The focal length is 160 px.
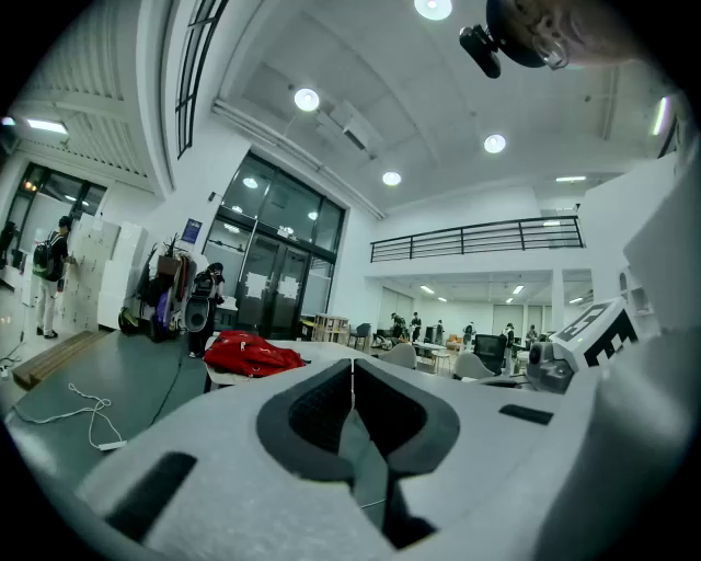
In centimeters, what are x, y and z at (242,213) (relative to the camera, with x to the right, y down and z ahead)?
(-254.0, -157.4, 332.9)

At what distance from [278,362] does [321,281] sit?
432.2 centimetres

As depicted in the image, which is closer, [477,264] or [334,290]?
[477,264]

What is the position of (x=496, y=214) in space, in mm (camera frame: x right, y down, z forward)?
(3865, -1746, 3364)

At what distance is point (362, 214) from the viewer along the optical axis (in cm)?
573.9

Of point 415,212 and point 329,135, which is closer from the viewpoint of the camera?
point 329,135

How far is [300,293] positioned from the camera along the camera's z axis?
4419mm

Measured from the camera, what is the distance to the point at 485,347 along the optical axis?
200.9 cm

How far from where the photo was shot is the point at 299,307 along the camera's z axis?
436.9cm

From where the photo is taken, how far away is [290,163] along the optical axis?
3.750m

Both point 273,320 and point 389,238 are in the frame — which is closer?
point 273,320

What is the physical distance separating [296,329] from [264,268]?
1.802m

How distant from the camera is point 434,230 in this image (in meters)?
4.558

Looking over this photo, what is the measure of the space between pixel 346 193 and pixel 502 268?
4891mm

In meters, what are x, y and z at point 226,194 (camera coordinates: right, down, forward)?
(-2.859, -1.968, 3.017)

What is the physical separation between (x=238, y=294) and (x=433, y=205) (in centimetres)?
611.4

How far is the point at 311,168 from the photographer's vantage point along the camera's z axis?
4139 mm

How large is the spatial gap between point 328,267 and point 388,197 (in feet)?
11.118

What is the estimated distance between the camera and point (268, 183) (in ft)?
12.312

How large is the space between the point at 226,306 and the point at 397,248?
16.145 feet

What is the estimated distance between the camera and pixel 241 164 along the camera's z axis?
125.36 inches

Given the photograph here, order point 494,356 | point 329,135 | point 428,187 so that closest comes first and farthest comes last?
point 494,356 < point 329,135 < point 428,187

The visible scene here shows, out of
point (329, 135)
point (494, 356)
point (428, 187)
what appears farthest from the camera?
point (428, 187)
